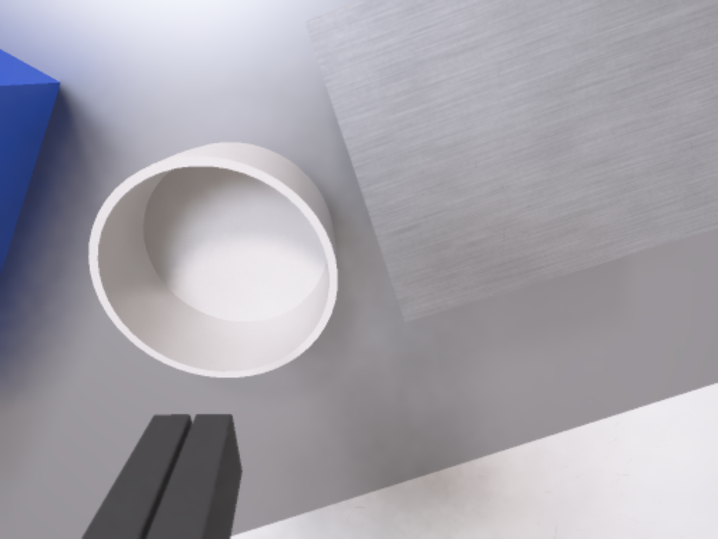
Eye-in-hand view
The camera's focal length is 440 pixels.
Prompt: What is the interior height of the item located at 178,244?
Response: 3.2 cm

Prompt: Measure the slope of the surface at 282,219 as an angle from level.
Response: 0 deg

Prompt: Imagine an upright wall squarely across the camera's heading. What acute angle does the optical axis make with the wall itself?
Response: 25 deg

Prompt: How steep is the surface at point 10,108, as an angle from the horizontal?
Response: 90 deg

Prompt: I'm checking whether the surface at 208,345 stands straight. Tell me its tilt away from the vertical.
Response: 2 deg

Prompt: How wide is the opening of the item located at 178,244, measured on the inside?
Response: 7.3 cm

